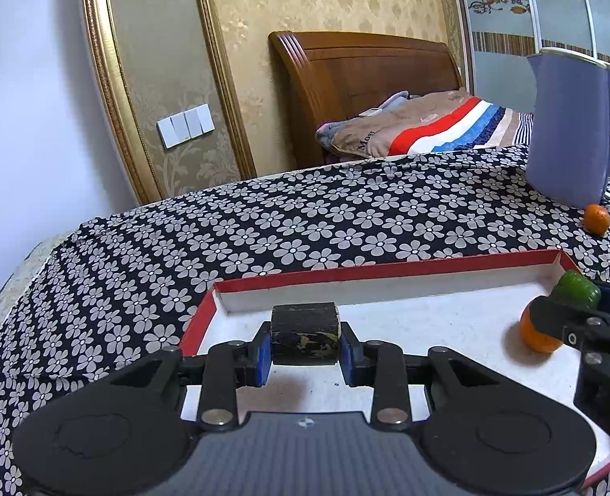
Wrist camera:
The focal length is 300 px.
depth of the red-rimmed tray at pixel [387, 269] ... 0.224 m
the surface at [67, 303] range from camera ... 0.319 m
the surface at [557, 201] z distance from camera ... 0.323 m
true distance the surface at [528, 311] to the red-rimmed tray at pixel [387, 269] ... 0.116 m
the surface at [418, 249] compared to the surface at [405, 44], nearer ... the surface at [418, 249]
the surface at [528, 311] depth ... 0.168 m
